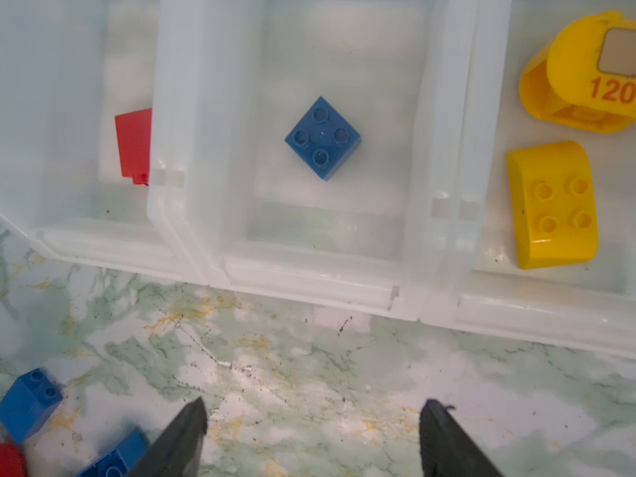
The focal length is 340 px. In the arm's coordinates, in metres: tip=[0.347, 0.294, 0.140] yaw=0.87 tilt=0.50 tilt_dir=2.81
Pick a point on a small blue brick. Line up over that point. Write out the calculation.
Small blue brick: pixel (33, 397)
Spot straight below the gripper: (343, 309)
Gap right in the picture ≈ -0.231 m
Gap up in the picture ≈ -0.068 m
Picture right, in the arm's axes = (cos(yaw), sin(yaw)) = (cos(0.87), sin(0.87)) = (0.645, 0.764)
Picture up, in the arm's axes = (-sin(yaw), cos(yaw)) = (-0.764, 0.645)
Move = gap right × picture right + gap up × picture up = -0.231 × (0.645, 0.764) + (-0.068) × (-0.764, 0.645) = (-0.097, -0.220) m
Target = tip + move = (0.347, 0.294) + (-0.097, -0.220) = (0.250, 0.074) m
Distance to move = √((-0.097)² + (-0.220)²) = 0.240 m
Lined up already (within 0.02 m)? 0.240 ≥ 0.02, so no
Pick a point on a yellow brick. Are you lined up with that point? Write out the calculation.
Yellow brick: pixel (549, 171)
Spot straight below the gripper: (343, 309)
Gap right in the picture ≈ 0.108 m
Gap up in the picture ≈ 0.077 m
Picture right, in the arm's axes = (cos(yaw), sin(yaw)) = (cos(0.87), sin(0.87)) = (0.645, 0.764)
Picture up, in the arm's axes = (-sin(yaw), cos(yaw)) = (-0.764, 0.645)
Move = gap right × picture right + gap up × picture up = 0.108 × (0.645, 0.764) + 0.077 × (-0.764, 0.645) = (0.011, 0.132) m
Target = tip + move = (0.347, 0.294) + (0.011, 0.132) = (0.358, 0.426) m
Distance to move = √(0.011² + 0.132²) = 0.132 m
Lined up (within 0.02 m)? 0.132 ≥ 0.02, so no
